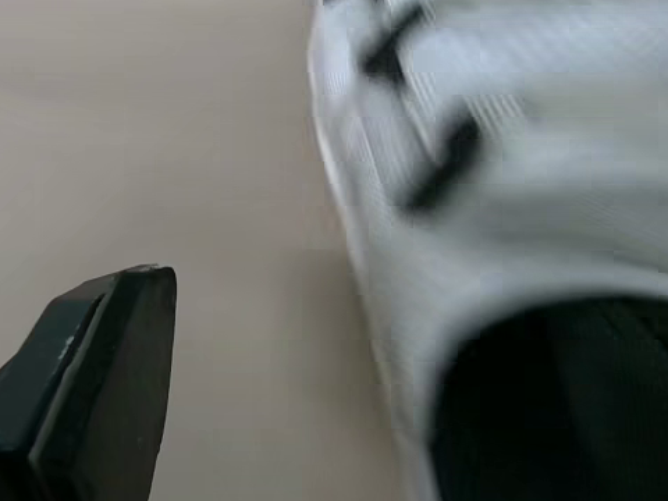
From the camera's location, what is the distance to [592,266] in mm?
71

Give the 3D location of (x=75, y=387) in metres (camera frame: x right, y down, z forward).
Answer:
(-0.029, 0.015, 0.059)

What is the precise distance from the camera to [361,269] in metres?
0.115

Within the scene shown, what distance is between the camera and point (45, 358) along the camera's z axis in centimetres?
6.2

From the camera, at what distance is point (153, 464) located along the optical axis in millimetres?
77

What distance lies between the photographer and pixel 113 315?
0.228ft

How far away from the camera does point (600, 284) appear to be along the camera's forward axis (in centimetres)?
7.0

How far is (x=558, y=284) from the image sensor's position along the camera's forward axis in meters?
0.070

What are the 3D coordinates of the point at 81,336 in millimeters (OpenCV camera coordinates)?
(-31, 10, 65)

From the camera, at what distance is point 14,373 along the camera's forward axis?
6.1 centimetres

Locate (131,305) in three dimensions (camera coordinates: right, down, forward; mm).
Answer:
(-27, 7, 73)

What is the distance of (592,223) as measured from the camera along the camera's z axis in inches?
2.84
